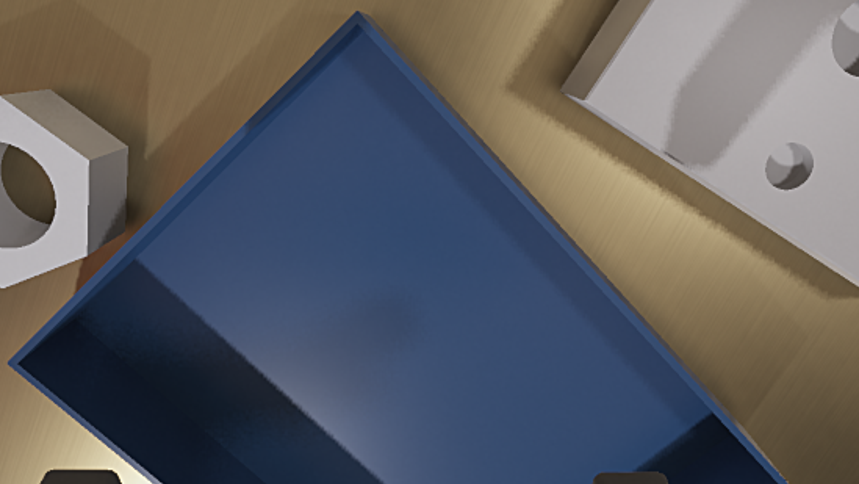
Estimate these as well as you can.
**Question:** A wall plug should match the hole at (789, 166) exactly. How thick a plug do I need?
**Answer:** Around 1.0cm

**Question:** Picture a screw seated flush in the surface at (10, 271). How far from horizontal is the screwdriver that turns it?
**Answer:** Around 90°

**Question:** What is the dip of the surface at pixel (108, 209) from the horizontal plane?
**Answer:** Around 90°

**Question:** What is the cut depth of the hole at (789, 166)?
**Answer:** Around 0.4cm

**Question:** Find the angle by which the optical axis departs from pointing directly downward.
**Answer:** Around 17°

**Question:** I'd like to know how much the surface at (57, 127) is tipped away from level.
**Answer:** Around 89°

